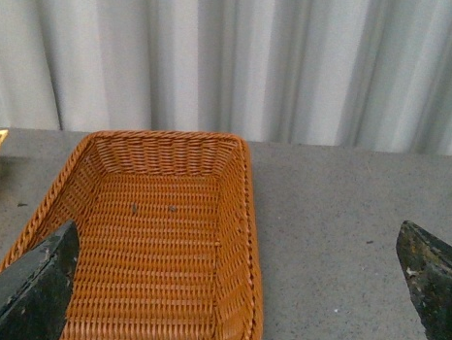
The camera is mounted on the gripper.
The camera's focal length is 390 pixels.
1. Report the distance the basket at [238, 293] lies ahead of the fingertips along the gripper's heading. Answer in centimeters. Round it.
17
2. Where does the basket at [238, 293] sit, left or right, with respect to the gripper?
right
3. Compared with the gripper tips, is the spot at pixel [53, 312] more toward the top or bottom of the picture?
bottom
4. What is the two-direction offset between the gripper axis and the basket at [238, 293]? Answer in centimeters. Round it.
3 to the right, then 23 down
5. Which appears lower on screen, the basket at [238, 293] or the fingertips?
the basket at [238, 293]
